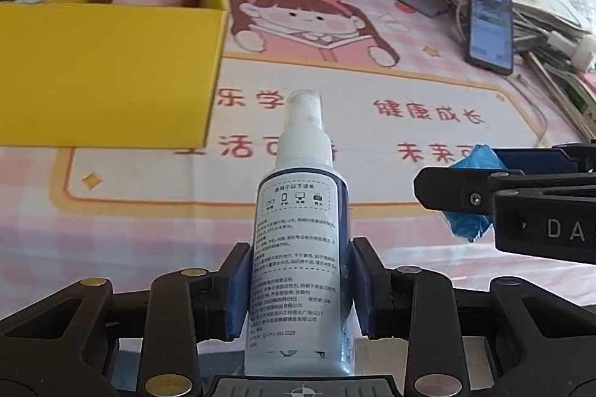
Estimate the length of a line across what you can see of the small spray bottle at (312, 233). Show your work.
Real span ≈ 2.9 cm
Edge pixels: (254, 233), (348, 233)
Span in the image = 348 - 254 = 94 px
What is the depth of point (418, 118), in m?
0.46
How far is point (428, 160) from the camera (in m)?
0.41
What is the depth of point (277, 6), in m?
0.57
